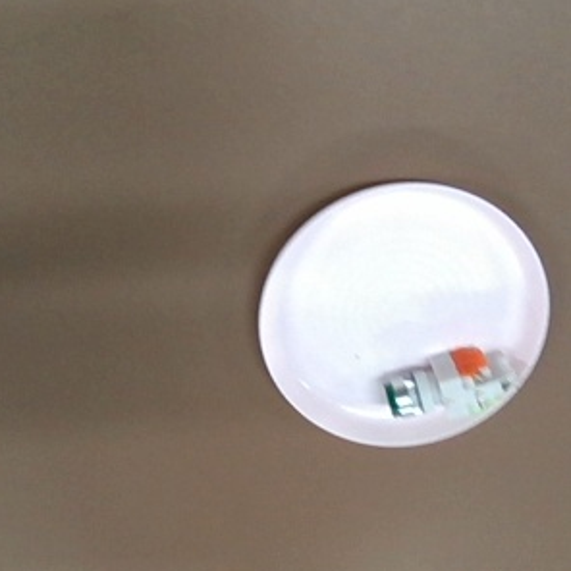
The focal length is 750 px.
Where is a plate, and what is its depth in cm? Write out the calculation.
Pixel: (407, 272)
Opposite edges: (259, 314), (548, 314)
Apparent span = 548 - 259 = 289 px
True span: about 18.8 cm
Depth = focal length * true span / apparent span = 750 * 18.8 / 289 = 48.8 cm
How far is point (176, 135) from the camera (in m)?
0.441
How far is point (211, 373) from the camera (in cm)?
50.7
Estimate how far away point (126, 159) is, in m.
0.446
